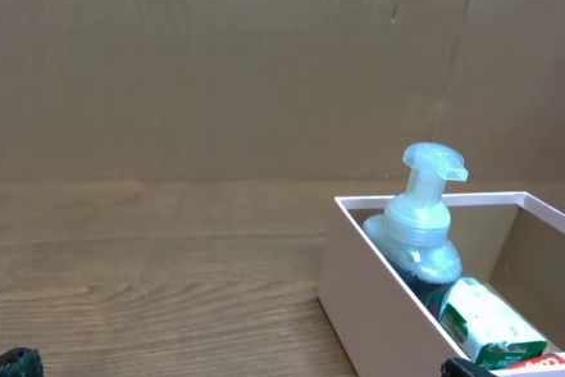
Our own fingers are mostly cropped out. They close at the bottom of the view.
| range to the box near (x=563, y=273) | 33.9 centimeters. |
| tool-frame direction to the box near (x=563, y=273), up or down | Down. |
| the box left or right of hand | Right. |
